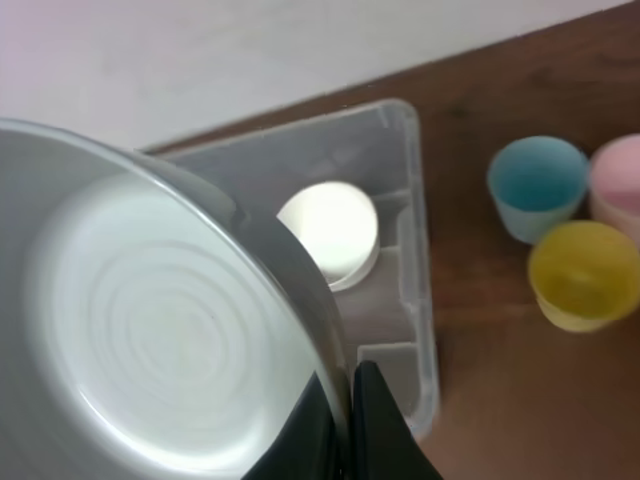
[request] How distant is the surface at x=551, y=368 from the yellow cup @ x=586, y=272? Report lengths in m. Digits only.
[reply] 0.086
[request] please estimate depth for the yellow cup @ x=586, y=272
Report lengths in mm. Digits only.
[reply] 346
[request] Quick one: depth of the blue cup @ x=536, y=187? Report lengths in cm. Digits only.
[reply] 37.4
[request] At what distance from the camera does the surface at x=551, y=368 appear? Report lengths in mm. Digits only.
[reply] 356
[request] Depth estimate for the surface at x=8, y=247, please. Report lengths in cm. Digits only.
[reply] 12.2
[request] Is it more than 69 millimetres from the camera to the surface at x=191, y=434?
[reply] yes
